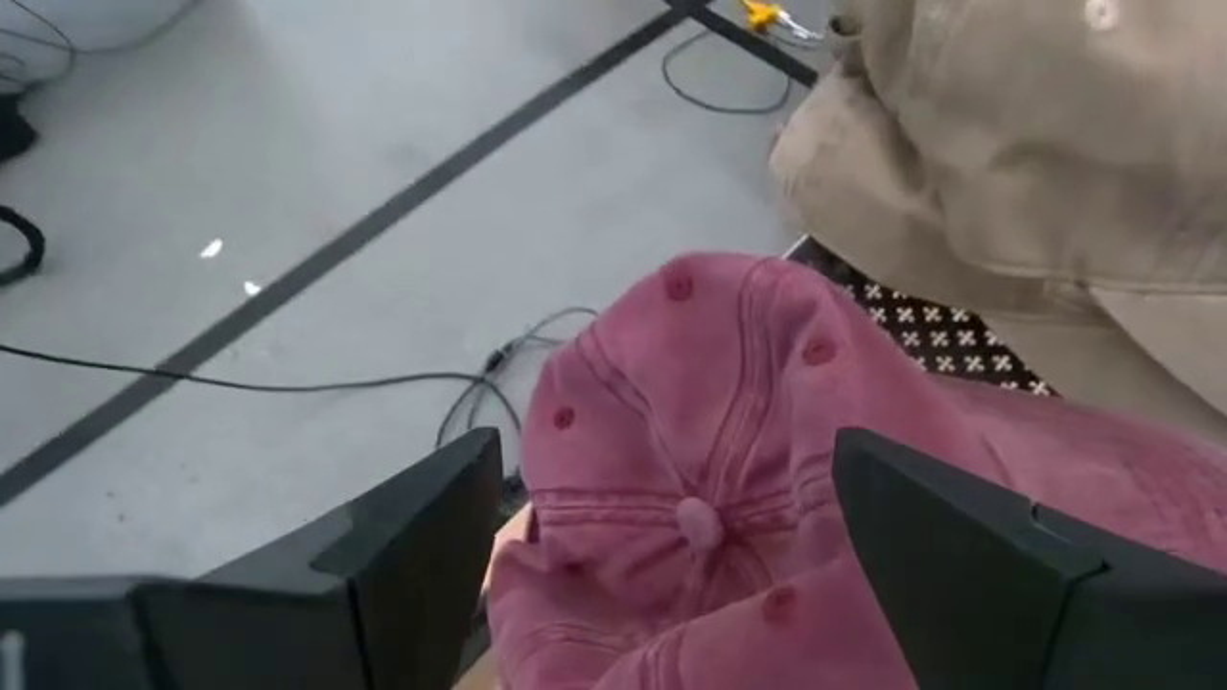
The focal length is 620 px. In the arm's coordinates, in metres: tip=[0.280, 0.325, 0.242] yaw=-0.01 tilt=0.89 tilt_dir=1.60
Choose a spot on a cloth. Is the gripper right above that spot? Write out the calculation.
Cloth: at (683, 583)
Spot straight below the gripper: (667, 576)
Offset right in the image ≈ 0.005 m
Offset up in the image ≈ -0.003 m
Image right, in the arm's axes = (cos(yaw), sin(yaw)) = (cos(-0.01), sin(-0.01)) = (1.000, -0.010)
Image up, in the arm's axes = (-sin(yaw), cos(yaw)) = (0.010, 1.000)
Move = offset right · image right + offset up · image up = 0.005 · (1.000, -0.010) + (-0.003) · (0.010, 1.000) = (0.005, -0.003) m
Goal = tip + move = (0.280, 0.325) + (0.005, -0.003) = (0.285, 0.322) m
Length of the move = √(0.005² + (-0.003)²) = 0.006 m
Lined up (within 0.02 m)? 0.006 < 0.02, so yes
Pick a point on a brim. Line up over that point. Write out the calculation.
Brim: at (1097, 367)
Spot straight below the gripper: (667, 576)
Offset right in the image ≈ 0.153 m
Offset up in the image ≈ 0.067 m
Image right, in the arm's axes = (cos(yaw), sin(yaw)) = (cos(-0.01), sin(-0.01)) = (1.000, -0.010)
Image up, in the arm's axes = (-sin(yaw), cos(yaw)) = (0.010, 1.000)
Move = offset right · image right + offset up · image up = 0.153 · (1.000, -0.010) + 0.067 · (0.010, 1.000) = (0.154, 0.065) m
Goal = tip + move = (0.280, 0.325) + (0.154, 0.065) = (0.434, 0.390) m
Length of the move = √(0.154² + 0.065²) = 0.167 m
Lined up to begin with (within 0.02 m)? 0.167 ≥ 0.02, so no
